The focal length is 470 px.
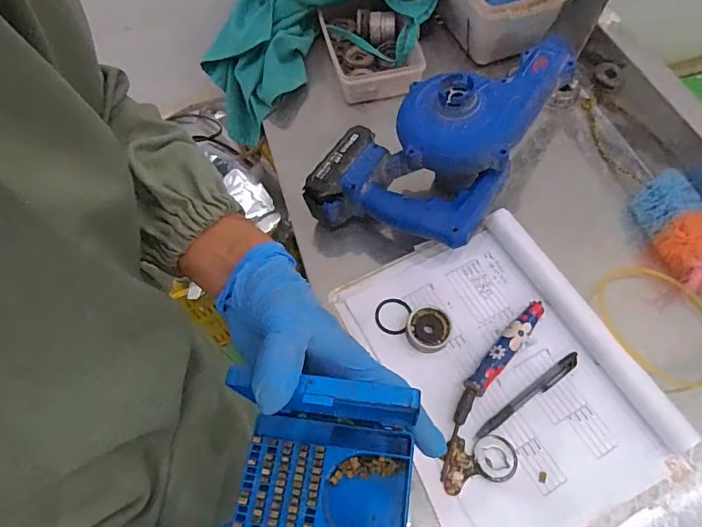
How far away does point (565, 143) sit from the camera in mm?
647

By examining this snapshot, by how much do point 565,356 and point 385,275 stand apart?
213 mm

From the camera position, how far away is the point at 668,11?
97.9cm

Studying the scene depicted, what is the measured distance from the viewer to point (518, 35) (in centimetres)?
67.5

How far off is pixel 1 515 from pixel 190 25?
88.0cm

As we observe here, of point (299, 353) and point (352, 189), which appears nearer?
point (299, 353)

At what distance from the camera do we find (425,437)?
301 mm

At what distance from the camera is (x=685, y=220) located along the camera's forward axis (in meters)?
0.528

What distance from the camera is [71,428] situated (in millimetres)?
279

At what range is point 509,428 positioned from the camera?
461 mm

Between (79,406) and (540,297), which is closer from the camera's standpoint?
(79,406)

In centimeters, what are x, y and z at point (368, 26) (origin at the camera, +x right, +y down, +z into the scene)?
(2.8, -37.0, 73.6)

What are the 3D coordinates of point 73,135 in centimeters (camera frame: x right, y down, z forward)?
(-13.4, -6.2, 23.2)

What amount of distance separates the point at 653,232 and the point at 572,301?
0.151m

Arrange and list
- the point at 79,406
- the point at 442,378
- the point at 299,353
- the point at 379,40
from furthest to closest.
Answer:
1. the point at 379,40
2. the point at 442,378
3. the point at 79,406
4. the point at 299,353

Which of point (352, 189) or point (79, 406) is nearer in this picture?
point (79, 406)

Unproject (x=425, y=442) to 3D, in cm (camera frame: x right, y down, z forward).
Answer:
(4.8, 11.5, 30.1)

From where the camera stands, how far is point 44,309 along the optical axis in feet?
0.802

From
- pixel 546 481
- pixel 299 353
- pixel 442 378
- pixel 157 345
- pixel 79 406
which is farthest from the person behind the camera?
pixel 442 378

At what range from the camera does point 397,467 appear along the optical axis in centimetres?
30.3

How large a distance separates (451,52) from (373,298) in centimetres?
44.3

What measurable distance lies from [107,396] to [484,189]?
1.291 ft

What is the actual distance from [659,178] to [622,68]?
0.199 m
